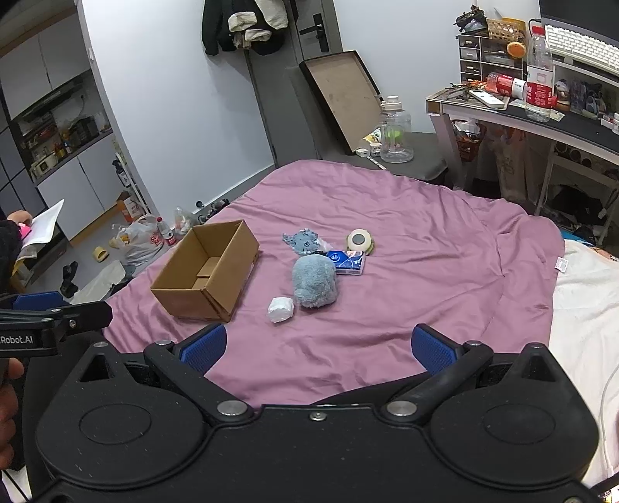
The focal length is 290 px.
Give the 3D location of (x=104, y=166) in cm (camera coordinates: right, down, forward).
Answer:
(-199.0, -82.3, 205.9)

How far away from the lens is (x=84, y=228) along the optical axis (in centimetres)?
210.3

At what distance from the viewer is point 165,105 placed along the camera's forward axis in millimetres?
1336

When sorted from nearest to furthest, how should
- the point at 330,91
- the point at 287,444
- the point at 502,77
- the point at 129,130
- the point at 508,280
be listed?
1. the point at 287,444
2. the point at 508,280
3. the point at 502,77
4. the point at 330,91
5. the point at 129,130

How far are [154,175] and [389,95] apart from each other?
1.347m

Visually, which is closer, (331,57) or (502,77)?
(502,77)

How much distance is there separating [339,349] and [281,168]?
733 mm

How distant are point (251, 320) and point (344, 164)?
604 mm

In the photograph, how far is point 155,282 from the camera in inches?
20.57

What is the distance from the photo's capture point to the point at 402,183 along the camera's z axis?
740mm

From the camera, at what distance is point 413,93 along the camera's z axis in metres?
1.065

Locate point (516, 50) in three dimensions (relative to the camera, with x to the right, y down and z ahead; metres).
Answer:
(0.594, -0.611, 0.540)

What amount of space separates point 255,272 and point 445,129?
0.613 meters

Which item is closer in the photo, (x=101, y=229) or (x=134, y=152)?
(x=134, y=152)

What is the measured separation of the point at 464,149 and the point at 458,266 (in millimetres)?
526

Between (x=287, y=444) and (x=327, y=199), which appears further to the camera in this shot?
(x=327, y=199)

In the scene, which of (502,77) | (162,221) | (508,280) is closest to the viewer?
(508,280)

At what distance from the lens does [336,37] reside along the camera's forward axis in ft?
3.583

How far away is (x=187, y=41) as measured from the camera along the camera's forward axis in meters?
1.229

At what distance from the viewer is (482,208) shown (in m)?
0.600

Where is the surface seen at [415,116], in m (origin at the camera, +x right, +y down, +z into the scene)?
(0.435, -0.614, 1.133)

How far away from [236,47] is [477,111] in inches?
60.63

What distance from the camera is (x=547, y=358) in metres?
0.066
